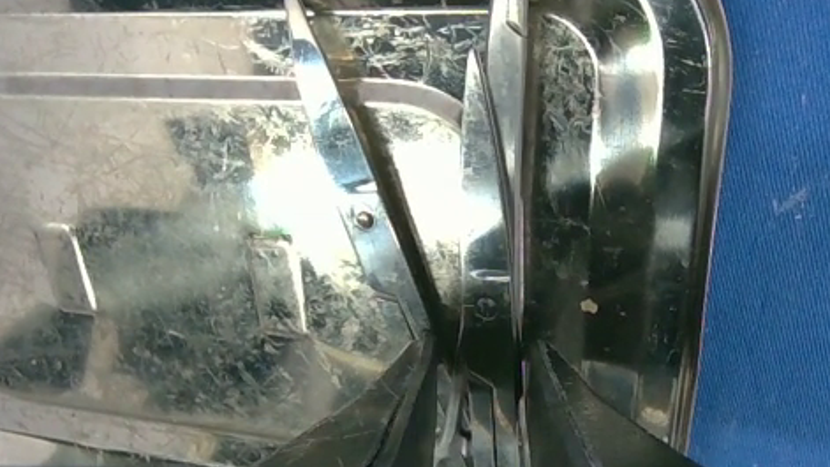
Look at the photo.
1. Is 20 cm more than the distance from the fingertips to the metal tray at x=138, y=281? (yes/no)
Yes.
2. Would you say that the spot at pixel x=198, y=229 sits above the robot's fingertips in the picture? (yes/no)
Yes.
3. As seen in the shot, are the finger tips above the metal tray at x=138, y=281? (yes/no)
No.
